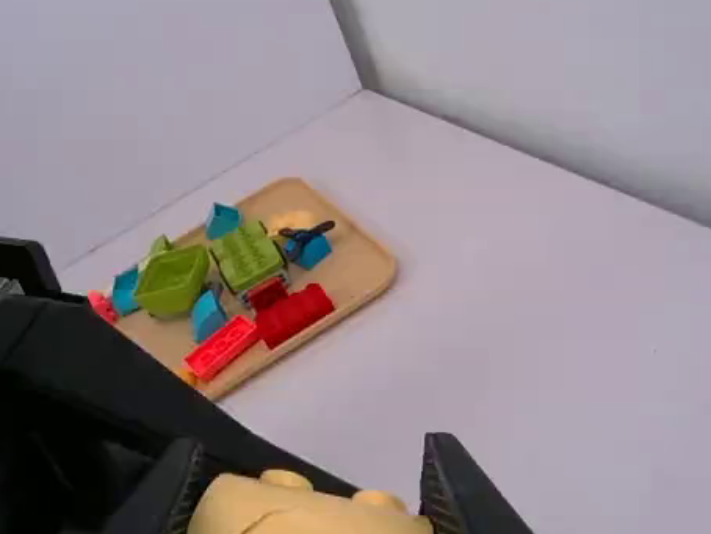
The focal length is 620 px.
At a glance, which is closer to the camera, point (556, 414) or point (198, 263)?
point (556, 414)

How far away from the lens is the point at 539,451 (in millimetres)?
370

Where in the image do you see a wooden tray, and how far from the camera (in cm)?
[360,271], 55.2 cm

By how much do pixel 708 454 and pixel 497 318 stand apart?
0.160 metres

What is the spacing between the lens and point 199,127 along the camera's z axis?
790mm

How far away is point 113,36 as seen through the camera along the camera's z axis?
694mm

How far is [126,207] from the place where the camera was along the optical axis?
78.8 centimetres

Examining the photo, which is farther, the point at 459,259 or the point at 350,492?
the point at 459,259

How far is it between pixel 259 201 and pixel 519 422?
43.1 cm

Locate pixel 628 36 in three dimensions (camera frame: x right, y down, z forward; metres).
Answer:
(0.201, -0.170, 0.458)

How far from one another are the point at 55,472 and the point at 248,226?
1.680 feet

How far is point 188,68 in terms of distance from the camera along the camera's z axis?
0.751 metres

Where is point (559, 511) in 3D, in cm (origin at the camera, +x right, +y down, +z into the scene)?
(10.9, 13.1, 34.1)

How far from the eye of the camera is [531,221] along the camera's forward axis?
530 millimetres

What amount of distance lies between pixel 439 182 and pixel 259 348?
0.250m

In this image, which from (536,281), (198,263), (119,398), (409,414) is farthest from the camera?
(198,263)

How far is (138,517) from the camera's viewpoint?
6.7cm

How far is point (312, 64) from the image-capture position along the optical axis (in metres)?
0.825
